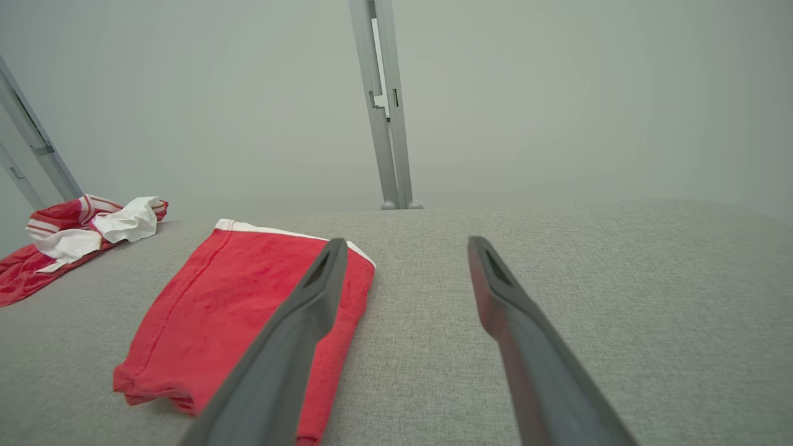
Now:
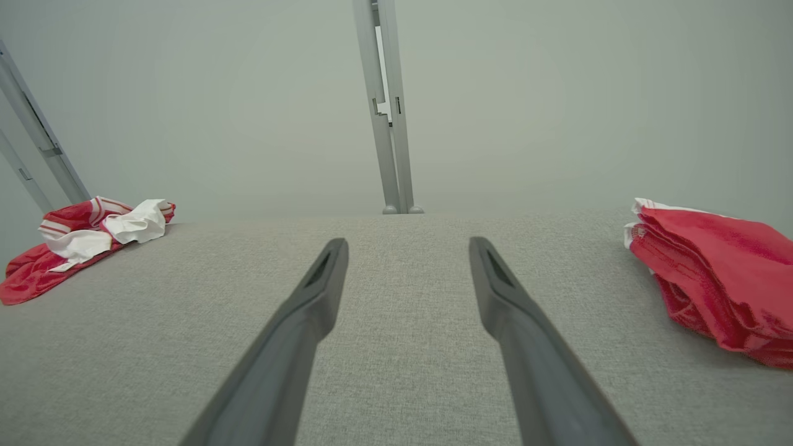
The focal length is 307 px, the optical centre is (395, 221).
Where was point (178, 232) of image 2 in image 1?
[170, 230]
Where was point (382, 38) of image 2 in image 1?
[379, 31]
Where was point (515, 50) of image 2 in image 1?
[515, 39]
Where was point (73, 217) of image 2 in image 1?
[61, 216]
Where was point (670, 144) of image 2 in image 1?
[674, 135]
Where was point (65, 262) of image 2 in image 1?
[54, 263]
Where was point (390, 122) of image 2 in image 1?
[388, 118]
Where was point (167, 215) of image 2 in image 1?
[159, 213]
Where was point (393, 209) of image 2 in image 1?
[391, 205]
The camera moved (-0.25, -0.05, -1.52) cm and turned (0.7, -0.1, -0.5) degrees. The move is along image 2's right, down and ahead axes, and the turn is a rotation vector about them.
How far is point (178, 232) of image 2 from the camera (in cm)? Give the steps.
In image 1: (170, 230)
Lens distortion: small
Without the rotation = (170, 230) rotated by (-0.7, 0.1, 0.5) degrees = (171, 232)
Shift in x = 171 - 178 = -7 px, too small to triangulate
Depth by eye ~ 51.3 cm
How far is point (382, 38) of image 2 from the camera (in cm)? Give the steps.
In image 1: (379, 31)
Lens distortion: small
Without the rotation = (379, 31) rotated by (-0.7, 0.1, 0.5) degrees = (381, 36)
Shift in y = 36 - 38 = -2 px, too small to triangulate
Depth by eye ~ 61.3 cm
